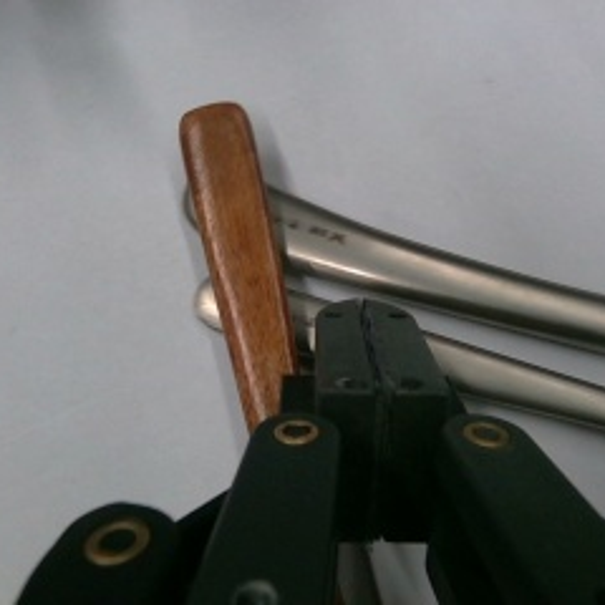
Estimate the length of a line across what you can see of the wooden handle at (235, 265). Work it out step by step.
Physical size: about 1.2 cm
Edges: (210, 272), (281, 255)
Size in the image = sqrt((281 - 210)^2 + (272 - 255)^2) = 73 px
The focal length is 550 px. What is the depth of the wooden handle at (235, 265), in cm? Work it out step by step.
Distance = focal length * physical size / size in the image = 550 * 1.2 / 73 = 9.0 cm
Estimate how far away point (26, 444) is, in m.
0.112
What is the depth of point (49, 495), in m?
0.108
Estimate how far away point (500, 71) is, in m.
0.133
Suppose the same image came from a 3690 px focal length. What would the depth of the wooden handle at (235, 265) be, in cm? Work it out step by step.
Distance = focal length * physical size / size in the image = 3690 * 1.2 / 73 = 60.7 cm
